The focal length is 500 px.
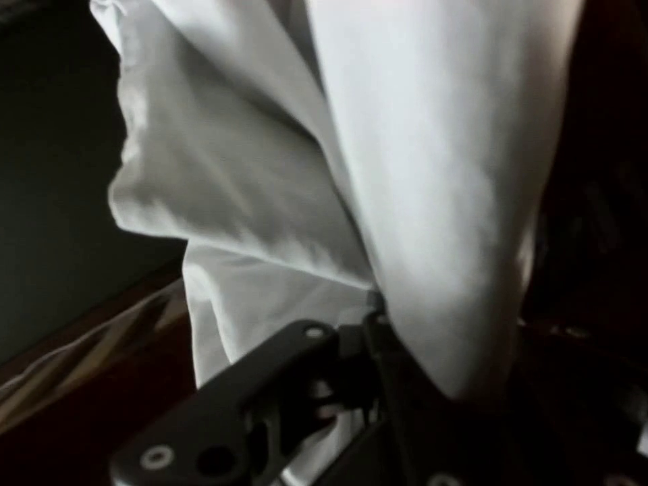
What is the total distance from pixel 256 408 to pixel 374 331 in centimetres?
3.8

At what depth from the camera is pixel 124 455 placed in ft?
0.264

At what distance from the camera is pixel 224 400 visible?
9.5 cm

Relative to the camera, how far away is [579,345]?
0.116 metres

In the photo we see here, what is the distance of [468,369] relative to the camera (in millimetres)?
103

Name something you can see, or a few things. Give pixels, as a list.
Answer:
- pillow case (445,169)

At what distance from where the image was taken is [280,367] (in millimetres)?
105

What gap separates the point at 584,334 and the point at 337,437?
6.5cm

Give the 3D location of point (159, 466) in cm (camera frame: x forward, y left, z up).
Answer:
(8.0, 2.7, -3.6)

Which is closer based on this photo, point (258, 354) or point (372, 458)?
point (372, 458)

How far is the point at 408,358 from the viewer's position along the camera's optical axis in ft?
0.337

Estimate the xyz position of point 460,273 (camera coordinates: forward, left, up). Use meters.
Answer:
(0.110, -0.030, -0.007)

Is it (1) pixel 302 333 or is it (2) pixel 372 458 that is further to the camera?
(1) pixel 302 333

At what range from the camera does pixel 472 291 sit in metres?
0.109

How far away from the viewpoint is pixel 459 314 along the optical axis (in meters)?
0.111
